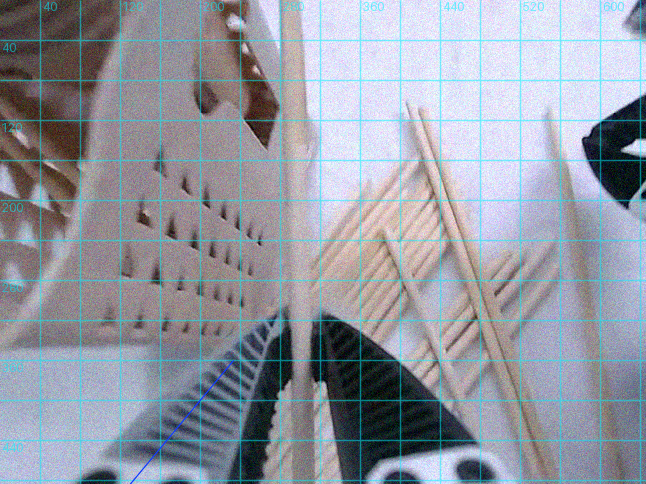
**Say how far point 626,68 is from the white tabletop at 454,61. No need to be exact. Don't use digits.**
nine centimetres

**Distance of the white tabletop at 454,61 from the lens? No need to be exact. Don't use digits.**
twenty-six centimetres

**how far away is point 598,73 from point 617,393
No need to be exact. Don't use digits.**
sixteen centimetres

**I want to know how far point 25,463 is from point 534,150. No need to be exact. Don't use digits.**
thirty-four centimetres

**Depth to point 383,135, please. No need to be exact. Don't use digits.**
twenty-six centimetres

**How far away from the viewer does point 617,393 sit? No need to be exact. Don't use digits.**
twenty-one centimetres

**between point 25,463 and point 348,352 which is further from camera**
point 25,463

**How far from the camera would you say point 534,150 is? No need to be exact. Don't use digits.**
twenty-four centimetres

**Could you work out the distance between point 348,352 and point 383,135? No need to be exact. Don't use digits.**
sixteen centimetres

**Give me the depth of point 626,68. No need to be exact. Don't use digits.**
twenty-four centimetres

